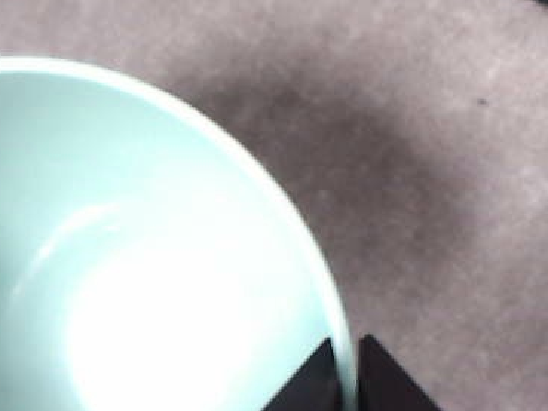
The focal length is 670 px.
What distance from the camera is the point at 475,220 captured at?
15.4cm

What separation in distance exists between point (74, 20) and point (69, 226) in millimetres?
57

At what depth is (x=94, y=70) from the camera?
11.9 cm

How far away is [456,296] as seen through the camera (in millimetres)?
154

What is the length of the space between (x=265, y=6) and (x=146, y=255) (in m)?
0.071

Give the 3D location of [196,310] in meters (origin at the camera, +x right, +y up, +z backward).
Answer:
(-0.019, -0.027, -0.172)

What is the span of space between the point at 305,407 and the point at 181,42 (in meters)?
0.115

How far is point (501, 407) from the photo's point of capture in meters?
0.149

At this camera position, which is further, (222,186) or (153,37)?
(153,37)

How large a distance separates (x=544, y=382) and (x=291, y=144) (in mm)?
82

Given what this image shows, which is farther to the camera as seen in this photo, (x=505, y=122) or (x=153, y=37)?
(x=153, y=37)

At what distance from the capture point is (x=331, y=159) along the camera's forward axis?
0.543ft

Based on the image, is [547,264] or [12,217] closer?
[547,264]

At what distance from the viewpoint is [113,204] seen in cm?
17.2

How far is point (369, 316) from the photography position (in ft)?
0.523

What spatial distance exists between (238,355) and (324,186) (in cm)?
4.7

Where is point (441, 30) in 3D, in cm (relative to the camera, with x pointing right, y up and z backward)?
(4.1, 4.3, -16.1)

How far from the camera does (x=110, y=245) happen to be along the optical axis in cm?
17.7

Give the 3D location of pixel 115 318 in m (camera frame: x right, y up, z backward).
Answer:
(-0.040, -0.029, -0.177)

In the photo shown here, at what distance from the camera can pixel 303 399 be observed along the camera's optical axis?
0.318ft

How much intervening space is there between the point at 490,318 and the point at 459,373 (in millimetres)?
15
